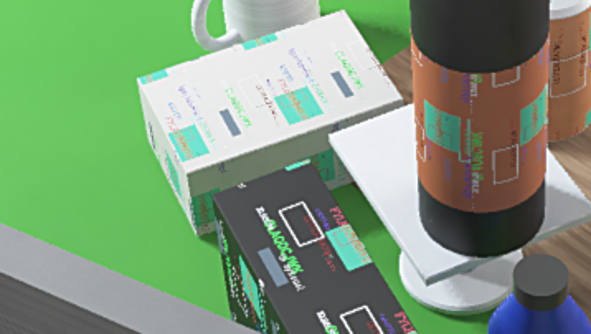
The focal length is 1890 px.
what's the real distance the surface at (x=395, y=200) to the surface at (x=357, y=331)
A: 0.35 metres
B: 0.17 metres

B: 0.17 metres

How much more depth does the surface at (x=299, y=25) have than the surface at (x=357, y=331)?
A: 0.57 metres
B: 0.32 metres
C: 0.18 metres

B: 0.32 metres

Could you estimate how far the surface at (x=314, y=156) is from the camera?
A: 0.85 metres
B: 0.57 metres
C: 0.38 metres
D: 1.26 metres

D: 1.26 metres

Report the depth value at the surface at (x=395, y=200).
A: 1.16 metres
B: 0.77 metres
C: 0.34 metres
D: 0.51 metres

A: 1.16 metres

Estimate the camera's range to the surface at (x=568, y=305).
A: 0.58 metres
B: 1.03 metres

B: 1.03 metres

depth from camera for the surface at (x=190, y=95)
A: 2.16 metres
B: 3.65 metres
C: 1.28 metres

C: 1.28 metres

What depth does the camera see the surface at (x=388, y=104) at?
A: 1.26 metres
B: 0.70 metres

A: 1.26 metres

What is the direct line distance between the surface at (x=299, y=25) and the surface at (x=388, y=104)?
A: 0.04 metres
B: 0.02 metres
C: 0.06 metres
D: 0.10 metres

D: 0.10 metres

